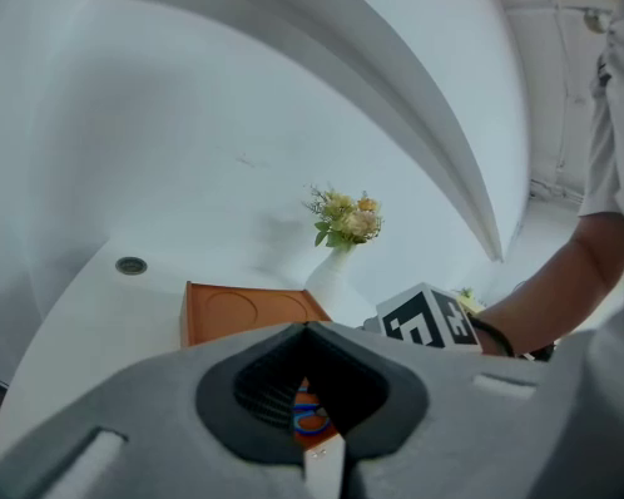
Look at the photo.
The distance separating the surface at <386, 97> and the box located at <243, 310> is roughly 731 mm.
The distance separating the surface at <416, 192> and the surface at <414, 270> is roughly 499 mm.
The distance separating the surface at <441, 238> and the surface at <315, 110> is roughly 1086 mm.
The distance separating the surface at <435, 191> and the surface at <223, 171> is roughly 943 mm.
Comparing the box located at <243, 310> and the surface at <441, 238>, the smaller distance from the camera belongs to the box located at <243, 310>.
